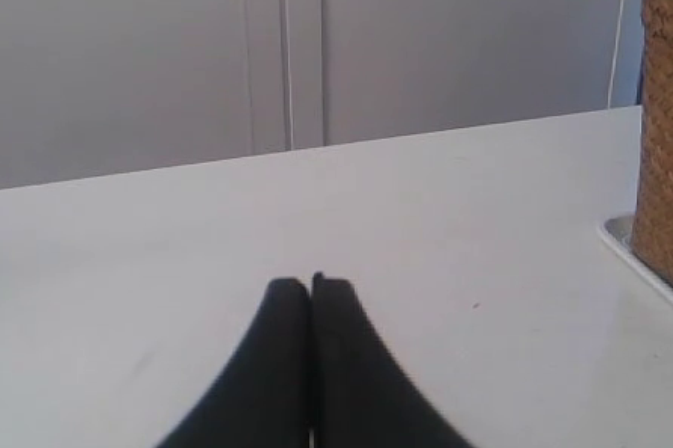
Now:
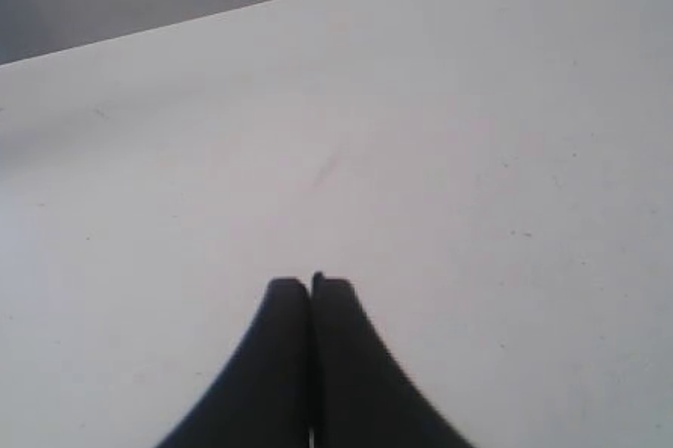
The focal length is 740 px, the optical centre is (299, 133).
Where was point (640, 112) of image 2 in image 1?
[443, 319]
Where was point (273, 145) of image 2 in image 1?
[101, 327]
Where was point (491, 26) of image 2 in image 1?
[321, 224]
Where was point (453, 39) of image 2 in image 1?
[286, 233]
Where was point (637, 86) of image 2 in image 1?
[442, 294]
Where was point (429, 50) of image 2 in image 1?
[263, 241]
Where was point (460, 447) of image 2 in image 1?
on the gripper
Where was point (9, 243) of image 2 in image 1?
out of view
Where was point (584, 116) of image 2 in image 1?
[396, 319]
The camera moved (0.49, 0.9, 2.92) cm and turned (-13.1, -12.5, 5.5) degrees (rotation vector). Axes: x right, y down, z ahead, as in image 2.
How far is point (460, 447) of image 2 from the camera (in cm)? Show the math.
Match in image 1: it moves with the camera, so can't triangulate
Estimated depth ~ 7.1 cm
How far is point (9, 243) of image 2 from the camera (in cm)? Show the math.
Match in image 1: out of view, so can't triangulate
Estimated depth ~ 45.2 cm
